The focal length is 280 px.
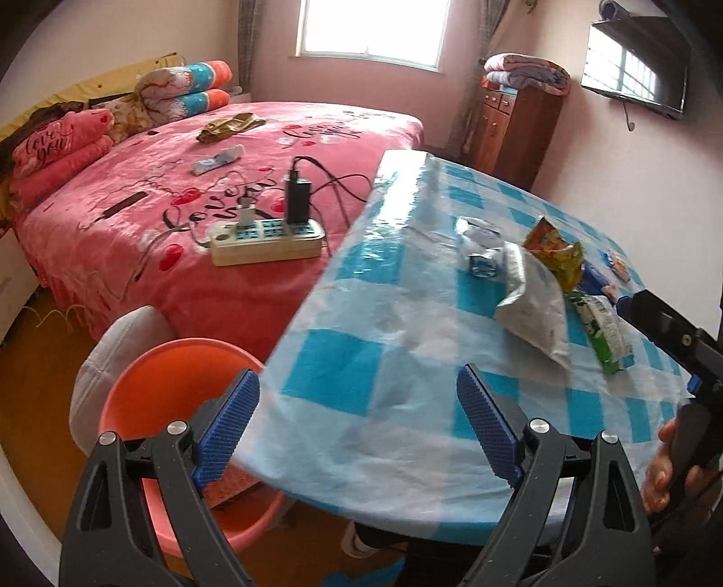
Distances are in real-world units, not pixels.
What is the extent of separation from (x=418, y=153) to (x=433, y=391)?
1.539 feet

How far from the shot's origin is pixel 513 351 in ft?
0.660

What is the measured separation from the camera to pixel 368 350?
0.185 metres

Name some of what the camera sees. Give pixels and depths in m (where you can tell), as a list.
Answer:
- orange basin (149, 384): 0.231 m
- green wrapper (608, 332)
- small blue wrapper (484, 267): 0.246 m
- yellow snack bag (558, 253): 0.266 m
- white pouch (536, 307): 0.204 m
- table (344, 375): 0.170 m

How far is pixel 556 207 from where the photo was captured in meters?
0.480

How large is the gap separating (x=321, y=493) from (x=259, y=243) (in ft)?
1.052

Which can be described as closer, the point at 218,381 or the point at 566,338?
the point at 566,338

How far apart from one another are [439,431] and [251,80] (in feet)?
11.010

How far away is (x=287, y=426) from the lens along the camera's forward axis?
0.142 meters

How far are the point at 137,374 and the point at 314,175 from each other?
55.3 cm

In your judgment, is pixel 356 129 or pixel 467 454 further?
pixel 356 129

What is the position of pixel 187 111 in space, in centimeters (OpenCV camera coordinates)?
(-111.5, -120.5, 126.4)

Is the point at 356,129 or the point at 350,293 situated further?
the point at 356,129

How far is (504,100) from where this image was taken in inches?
50.33

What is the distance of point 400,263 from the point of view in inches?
9.68

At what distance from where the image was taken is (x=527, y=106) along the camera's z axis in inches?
43.74

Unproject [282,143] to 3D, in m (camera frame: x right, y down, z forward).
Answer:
(-0.245, -0.493, 0.783)

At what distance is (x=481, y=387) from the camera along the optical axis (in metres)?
0.090
